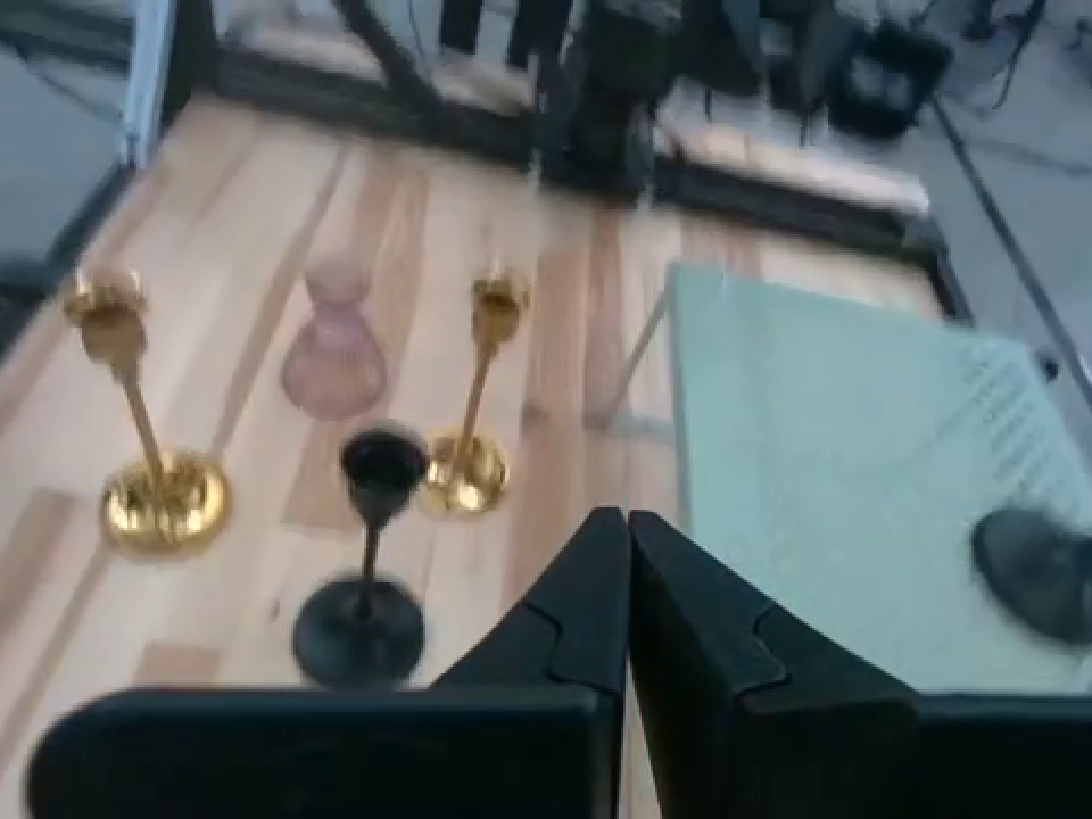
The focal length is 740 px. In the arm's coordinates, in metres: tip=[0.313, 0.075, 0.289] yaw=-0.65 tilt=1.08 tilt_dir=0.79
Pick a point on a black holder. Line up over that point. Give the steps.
Black holder: pixel (360, 617)
Spot straight below the gripper: below the picture
Error right in the picture ≈ -0.048 m
Error up in the picture ≈ 0.111 m
Picture right, in the arm's axes = (cos(yaw), sin(yaw)) = (cos(-0.65), sin(-0.65)) = (0.796, -0.605)
Picture up, in the arm's axes = (-sin(yaw), cos(yaw)) = (0.605, 0.796)
Move = error right × picture right + error up × picture up = -0.048 × (0.796, -0.605) + 0.111 × (0.605, 0.796) = (0.029, 0.117) m
Target = tip + move = (0.313, 0.075) + (0.029, 0.117) = (0.342, 0.192) m
Distance to move = √(0.029² + 0.117²) = 0.121 m
Lined up already (within 0.02 m)? 0.121 ≥ 0.02, so no
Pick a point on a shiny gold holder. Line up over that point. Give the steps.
Shiny gold holder: pixel (467, 478)
Spot straight below the gripper: below the picture
Error right in the picture ≈ 0.001 m
Error up in the picture ≈ 0.215 m
Picture right, in the arm's axes = (cos(yaw), sin(yaw)) = (cos(-0.65), sin(-0.65)) = (0.796, -0.605)
Picture up, in the arm's axes = (-sin(yaw), cos(yaw)) = (0.605, 0.796)
Move = error right × picture right + error up × picture up = 0.001 × (0.796, -0.605) + 0.215 × (0.605, 0.796) = (0.131, 0.171) m
Target = tip + move = (0.313, 0.075) + (0.131, 0.171) = (0.444, 0.246) m
Distance to move = √(0.131² + 0.171²) = 0.215 m
Lined up already (within 0.02 m)? 0.215 ≥ 0.02, so no
